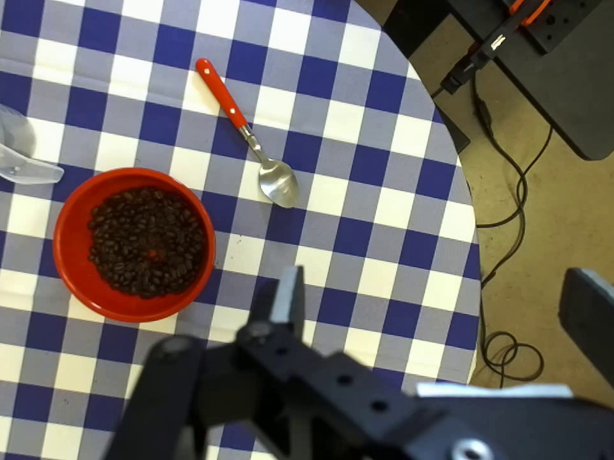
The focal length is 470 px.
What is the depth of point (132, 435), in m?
0.08
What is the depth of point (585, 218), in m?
1.41
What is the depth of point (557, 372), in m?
1.45
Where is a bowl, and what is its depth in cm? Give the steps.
Pixel: (72, 245)
Edges: (134, 167), (134, 322)
Apparent span = 322 - 167 = 155 px
True span ~ 16.1 cm
Depth = focal length * true span / apparent span = 470 * 16.1 / 155 = 48.8 cm
